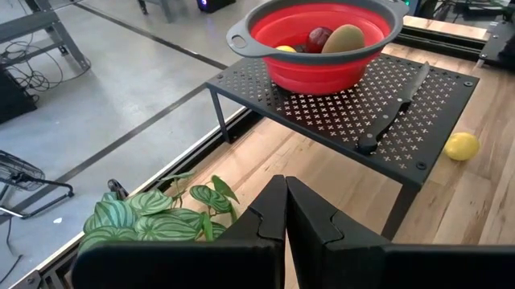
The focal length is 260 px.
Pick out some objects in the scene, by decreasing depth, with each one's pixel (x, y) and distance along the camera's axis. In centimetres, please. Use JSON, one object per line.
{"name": "black fan", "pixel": [18, 173], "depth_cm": 127.8}
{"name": "yellow lemon", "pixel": [460, 146], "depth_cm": 40.1}
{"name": "red colander", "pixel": [273, 23], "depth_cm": 39.6}
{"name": "dark red fruit", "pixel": [318, 37], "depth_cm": 38.1}
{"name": "brown kiwi", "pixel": [346, 38], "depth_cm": 33.0}
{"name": "black knife", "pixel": [368, 142], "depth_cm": 27.4}
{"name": "black metal rack", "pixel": [406, 154], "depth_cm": 27.3}
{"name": "green leafy plant", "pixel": [152, 215], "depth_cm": 26.1}

